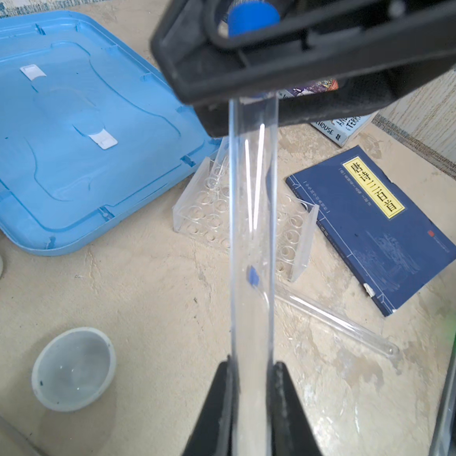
Switching this landscape shot to portrait by rotating it 90 degrees to the left, is the blue book below or above the blue lid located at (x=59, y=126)?
Answer:
Above
If the picture were flipped upside down, would the blue book be above the blue lid?
Answer:
Yes
Rotate the picture so its left edge becomes the top. Is the blue book now below or above the blue lid?
Answer:
Below
If the photo is trimmed a little at a time from the top, which of the blue book or the blue lid gets cut off first?
Answer:
The blue lid
